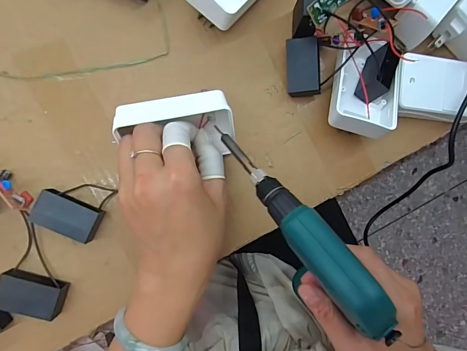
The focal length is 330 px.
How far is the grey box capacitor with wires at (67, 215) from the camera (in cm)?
28.3
